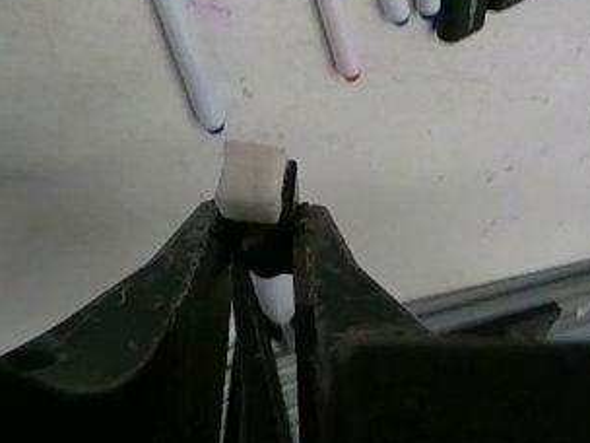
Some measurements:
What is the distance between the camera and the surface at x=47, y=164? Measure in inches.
10.5 inches
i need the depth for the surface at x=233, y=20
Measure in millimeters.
268 millimeters
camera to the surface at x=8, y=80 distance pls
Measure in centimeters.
23.6 centimeters
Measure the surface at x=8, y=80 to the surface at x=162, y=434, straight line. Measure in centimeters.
19.0 centimeters
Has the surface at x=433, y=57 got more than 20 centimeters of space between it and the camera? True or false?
true
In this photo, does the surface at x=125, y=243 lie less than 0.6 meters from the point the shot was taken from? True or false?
true
